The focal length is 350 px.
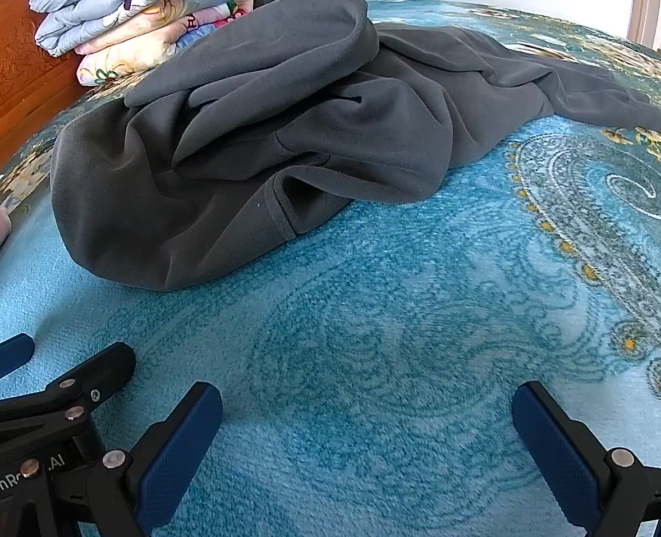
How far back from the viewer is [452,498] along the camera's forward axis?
72 mm

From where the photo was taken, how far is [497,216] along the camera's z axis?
0.14 m

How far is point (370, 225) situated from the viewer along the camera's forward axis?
148 mm

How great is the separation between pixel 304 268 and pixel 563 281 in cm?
10.3

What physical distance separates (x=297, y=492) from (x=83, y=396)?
0.252ft

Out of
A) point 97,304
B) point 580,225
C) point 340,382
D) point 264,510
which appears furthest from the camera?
point 97,304

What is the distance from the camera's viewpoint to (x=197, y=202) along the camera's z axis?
16.6cm

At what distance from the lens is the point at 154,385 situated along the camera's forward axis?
113mm

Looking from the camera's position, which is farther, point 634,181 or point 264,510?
point 634,181

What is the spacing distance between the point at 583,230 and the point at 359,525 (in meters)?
0.15

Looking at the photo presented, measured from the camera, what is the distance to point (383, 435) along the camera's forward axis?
3.49 inches

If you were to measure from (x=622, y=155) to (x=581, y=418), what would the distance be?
0.20 metres

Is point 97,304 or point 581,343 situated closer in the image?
point 581,343

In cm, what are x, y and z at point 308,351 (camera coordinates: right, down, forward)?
(-0.8, 2.7, 11.2)

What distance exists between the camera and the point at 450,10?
664 millimetres

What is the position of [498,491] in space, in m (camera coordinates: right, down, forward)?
(0.044, 0.060, 0.070)

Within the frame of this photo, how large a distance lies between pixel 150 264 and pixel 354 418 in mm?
115

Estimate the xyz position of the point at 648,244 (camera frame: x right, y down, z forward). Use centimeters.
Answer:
(15.1, -1.4, 11.1)

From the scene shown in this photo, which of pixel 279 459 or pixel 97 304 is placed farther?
pixel 97 304

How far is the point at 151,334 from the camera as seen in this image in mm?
129

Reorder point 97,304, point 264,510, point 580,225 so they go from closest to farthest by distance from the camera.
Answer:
point 264,510, point 580,225, point 97,304

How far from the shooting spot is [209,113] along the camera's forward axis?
0.14m

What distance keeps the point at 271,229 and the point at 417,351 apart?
0.08 meters
